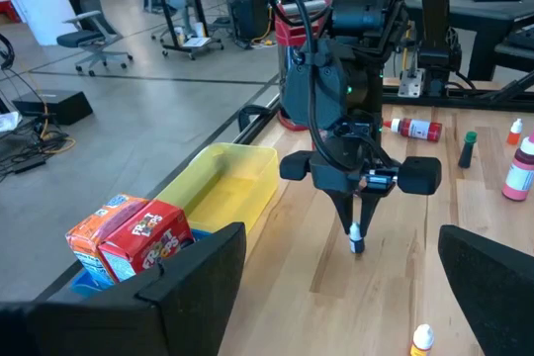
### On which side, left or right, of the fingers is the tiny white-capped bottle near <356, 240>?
right

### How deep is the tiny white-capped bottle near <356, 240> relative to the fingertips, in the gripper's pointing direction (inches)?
approx. 9.1 inches

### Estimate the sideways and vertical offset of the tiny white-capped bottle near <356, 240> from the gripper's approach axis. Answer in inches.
1.5 inches right, then 5.4 inches down

